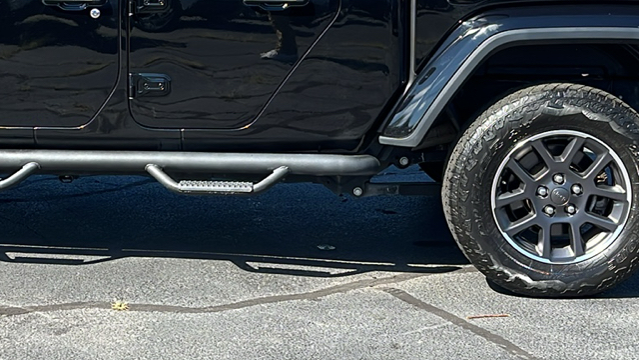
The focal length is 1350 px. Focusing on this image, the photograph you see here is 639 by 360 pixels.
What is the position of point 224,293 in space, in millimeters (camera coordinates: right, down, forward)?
(-383, 452, 5417)

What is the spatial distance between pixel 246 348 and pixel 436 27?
4.72 ft

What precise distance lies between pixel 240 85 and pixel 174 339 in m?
1.04

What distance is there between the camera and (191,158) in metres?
5.27

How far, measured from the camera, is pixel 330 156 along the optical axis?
5326mm

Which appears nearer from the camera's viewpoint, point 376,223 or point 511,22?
point 511,22

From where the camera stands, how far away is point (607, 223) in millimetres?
5430

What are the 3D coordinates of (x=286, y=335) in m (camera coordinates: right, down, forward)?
(-0.13, 0.57, 4.99)

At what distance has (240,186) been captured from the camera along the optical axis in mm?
5230

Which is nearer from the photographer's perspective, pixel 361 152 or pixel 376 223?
pixel 361 152

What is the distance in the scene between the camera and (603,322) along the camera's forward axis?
17.3 ft

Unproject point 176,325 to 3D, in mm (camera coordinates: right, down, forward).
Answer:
(-536, 542, 5048)

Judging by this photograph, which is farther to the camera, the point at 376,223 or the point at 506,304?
the point at 376,223

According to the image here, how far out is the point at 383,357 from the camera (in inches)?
190

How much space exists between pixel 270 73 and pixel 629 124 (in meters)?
1.39

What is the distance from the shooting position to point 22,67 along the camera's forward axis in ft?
17.2

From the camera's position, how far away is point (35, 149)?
538cm

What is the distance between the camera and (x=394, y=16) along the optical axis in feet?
17.1

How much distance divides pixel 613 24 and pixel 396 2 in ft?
2.66

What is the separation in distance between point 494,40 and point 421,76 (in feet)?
1.07

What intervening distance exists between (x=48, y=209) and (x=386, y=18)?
2163 mm
